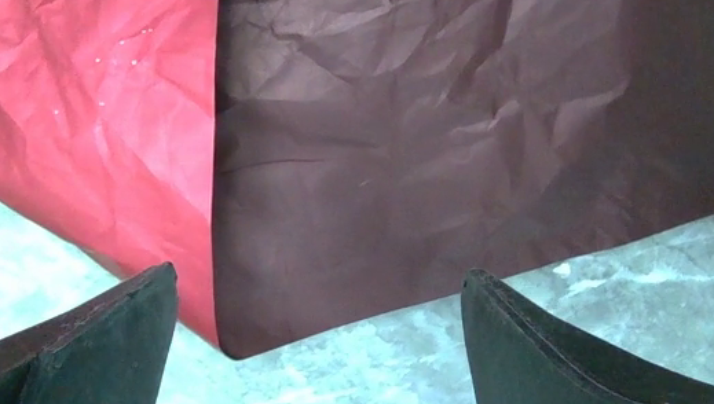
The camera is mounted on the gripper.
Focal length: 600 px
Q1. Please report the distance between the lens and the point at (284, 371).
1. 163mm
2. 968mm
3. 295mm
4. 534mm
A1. 3

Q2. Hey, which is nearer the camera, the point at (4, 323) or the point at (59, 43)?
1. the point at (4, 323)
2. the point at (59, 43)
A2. 2

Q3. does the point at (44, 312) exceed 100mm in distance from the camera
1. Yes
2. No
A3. 1

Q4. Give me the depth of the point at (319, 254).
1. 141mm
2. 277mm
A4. 2

